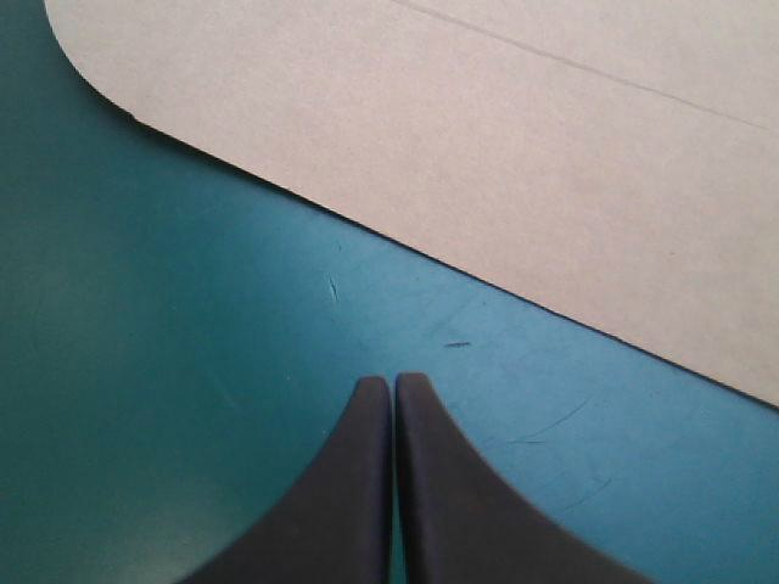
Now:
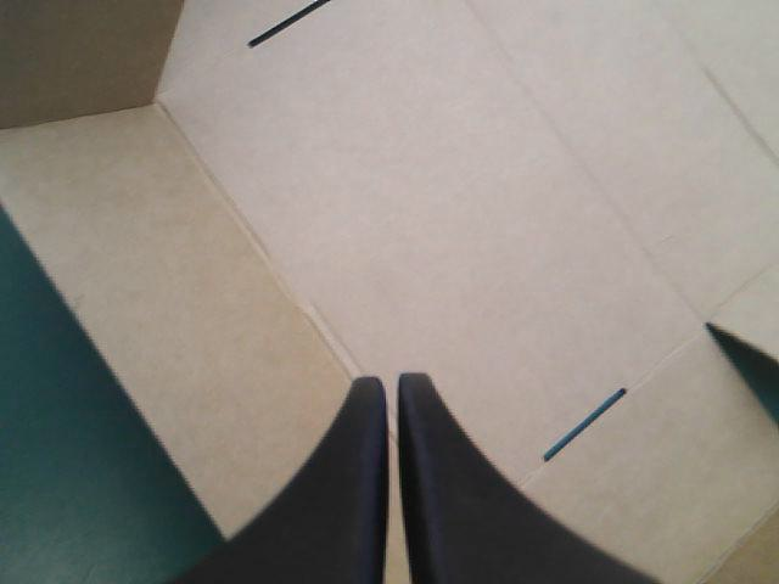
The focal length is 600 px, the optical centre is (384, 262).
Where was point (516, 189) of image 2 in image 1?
out of view
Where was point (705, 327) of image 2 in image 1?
out of view
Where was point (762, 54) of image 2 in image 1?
out of view
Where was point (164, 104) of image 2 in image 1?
out of view
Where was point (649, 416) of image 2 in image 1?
out of view
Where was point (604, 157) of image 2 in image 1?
out of view
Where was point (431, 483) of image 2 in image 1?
on the gripper
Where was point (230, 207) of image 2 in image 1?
out of view
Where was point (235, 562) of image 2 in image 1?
on the gripper
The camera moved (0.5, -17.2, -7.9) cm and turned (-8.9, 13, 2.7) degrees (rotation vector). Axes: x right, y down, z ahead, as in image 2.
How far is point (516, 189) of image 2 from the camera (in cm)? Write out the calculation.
Same point in image 1: out of view, so can't triangulate
Estimated depth ≈ 35.4 cm
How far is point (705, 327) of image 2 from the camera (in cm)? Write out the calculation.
Same point in image 1: out of view, so can't triangulate
Estimated depth ≈ 35.6 cm
